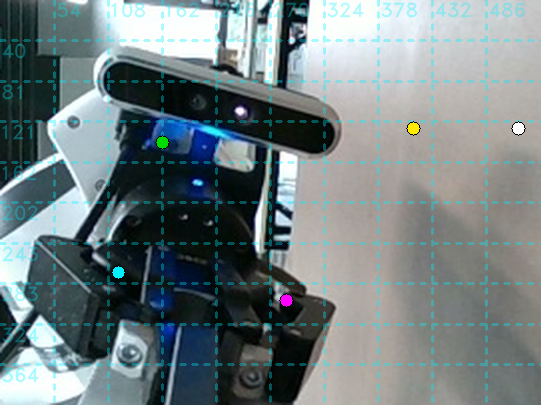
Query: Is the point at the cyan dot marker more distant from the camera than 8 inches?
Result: Yes
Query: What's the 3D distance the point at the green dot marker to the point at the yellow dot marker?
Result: Around 11.3 inches.
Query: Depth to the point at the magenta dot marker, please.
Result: About 11.2 inches.
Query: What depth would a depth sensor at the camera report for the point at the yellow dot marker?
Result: It's 22.5 inches away.
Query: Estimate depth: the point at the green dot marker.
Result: 12.9 inches.
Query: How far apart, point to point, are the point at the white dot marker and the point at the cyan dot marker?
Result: I'd say 8.4 inches.
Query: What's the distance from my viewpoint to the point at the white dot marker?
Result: It's about 14.9 inches away.
